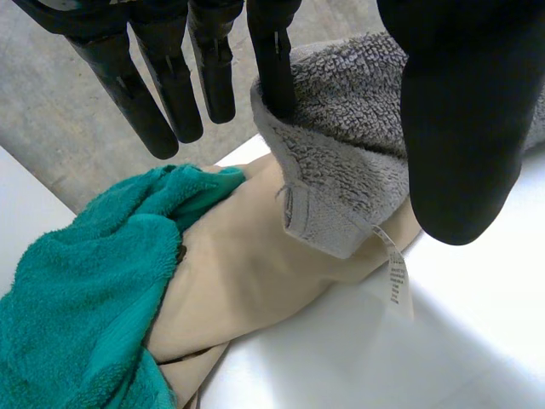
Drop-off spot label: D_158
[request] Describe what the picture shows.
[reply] A black robotic hand is over a grey towel, with a beige cloth and a teal towel lying beside it on a white surface.
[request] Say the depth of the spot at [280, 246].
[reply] 221 millimeters, roughly.
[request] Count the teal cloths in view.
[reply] There is one teal cloth.
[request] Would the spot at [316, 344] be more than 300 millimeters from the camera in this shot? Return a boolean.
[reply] false
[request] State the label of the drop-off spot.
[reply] The drop-off spot is labelled D_158.
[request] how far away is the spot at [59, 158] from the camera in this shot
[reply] Somewhere near 570 millimeters.
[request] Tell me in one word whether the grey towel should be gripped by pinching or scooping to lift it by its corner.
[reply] Pinching
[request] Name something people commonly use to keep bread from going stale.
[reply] A bread box
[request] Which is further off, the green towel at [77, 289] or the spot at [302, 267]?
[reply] The farther one is the green towel at [77, 289].
